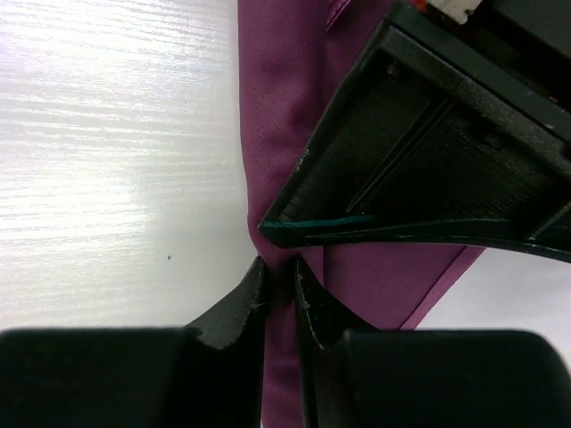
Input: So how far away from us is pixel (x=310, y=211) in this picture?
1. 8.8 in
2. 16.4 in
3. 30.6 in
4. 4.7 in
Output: 4.
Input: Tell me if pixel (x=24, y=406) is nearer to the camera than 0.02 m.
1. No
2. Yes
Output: 1.
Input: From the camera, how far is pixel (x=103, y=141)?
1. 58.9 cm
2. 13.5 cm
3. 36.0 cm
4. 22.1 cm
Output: 2.
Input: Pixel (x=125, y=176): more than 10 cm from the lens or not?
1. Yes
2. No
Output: 1.
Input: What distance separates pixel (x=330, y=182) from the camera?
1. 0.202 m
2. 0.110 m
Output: 2.
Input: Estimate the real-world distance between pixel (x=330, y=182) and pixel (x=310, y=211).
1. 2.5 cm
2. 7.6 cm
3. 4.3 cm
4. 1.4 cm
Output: 4.
